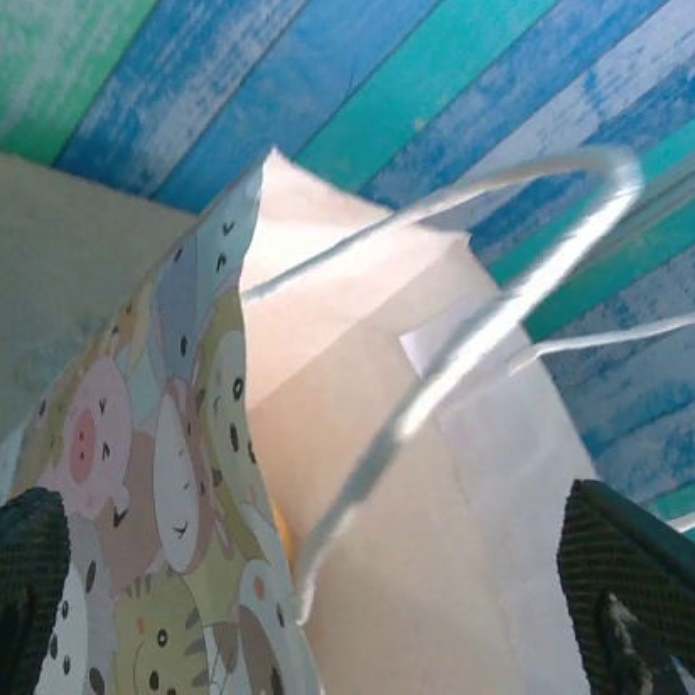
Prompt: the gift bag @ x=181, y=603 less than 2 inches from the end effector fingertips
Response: no

